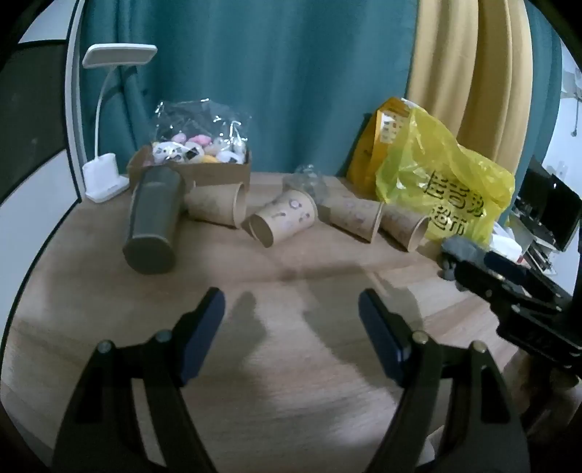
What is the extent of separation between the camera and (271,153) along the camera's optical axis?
0.532 meters

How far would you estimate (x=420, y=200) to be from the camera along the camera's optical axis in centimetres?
40.8

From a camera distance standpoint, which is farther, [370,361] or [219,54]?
[219,54]

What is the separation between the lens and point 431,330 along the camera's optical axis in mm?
235

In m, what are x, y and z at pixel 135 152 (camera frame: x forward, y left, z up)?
(0.401, 0.359, 0.193)

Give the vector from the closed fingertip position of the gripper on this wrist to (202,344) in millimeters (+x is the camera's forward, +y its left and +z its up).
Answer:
(-51, 36, -10)

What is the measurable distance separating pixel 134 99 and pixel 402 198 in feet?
1.989

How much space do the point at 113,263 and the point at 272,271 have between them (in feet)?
0.753

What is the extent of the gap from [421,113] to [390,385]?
0.468 m

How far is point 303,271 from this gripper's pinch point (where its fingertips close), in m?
0.167

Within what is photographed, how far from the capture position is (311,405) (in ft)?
0.524

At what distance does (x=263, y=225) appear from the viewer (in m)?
0.299

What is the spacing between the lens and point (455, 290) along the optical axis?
298mm

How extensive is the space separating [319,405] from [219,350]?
0.110 metres

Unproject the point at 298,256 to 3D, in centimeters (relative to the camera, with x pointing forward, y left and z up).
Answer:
(31.9, -1.2, -2.9)

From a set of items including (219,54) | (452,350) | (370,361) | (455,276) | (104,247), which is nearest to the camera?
(452,350)

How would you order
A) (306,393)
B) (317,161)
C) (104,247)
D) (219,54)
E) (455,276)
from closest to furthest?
(455,276), (306,393), (104,247), (219,54), (317,161)

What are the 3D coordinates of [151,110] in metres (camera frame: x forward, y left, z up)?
(0.354, 0.295, 0.268)

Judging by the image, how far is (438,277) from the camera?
320 mm

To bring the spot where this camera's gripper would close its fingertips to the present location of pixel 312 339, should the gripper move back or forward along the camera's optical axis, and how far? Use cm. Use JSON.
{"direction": "forward", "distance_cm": 8.8}

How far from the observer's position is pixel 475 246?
0.309 m

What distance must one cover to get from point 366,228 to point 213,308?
0.971 ft

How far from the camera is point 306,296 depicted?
264 mm

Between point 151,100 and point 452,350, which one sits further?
point 151,100

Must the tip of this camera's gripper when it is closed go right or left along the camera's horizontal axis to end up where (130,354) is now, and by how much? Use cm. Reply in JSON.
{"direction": "left", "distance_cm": 6.2}

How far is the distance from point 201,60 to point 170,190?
30.7 centimetres

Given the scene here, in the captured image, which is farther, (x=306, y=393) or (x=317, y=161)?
(x=317, y=161)
